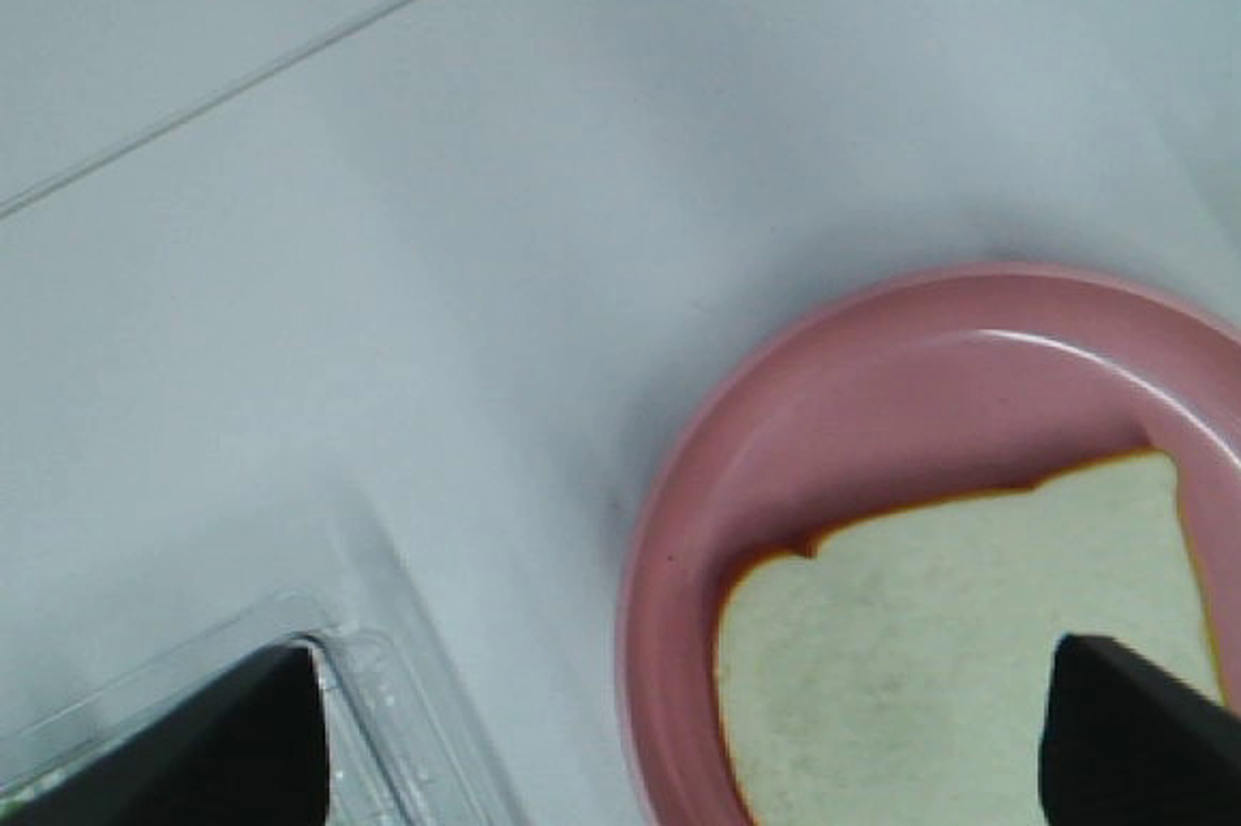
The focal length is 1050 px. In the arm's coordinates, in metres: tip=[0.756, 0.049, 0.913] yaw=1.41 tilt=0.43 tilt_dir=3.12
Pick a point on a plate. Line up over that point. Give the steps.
Plate: pixel (972, 377)
Spot straight below the gripper: (705, 591)
Gap right in the image ≈ 0.075 m
Gap up in the image ≈ 0.062 m
Image right, in the arm's axes = (cos(yaw), sin(yaw)) = (cos(1.41), sin(1.41)) = (0.160, 0.987)
Image up, in the arm's axes = (-sin(yaw), cos(yaw)) = (-0.987, 0.160)
Move = gap right × image right + gap up × image up = 0.075 × (0.160, 0.987) + 0.062 × (-0.987, 0.160) = (-0.049, 0.084) m
Goal = tip + move = (0.756, 0.049) + (-0.049, 0.084) = (0.707, 0.133) m
Distance to move = √((-0.049)² + 0.084²) = 0.097 m
Lined up before the move (within 0.02 m)? 0.097 ≥ 0.02, so no
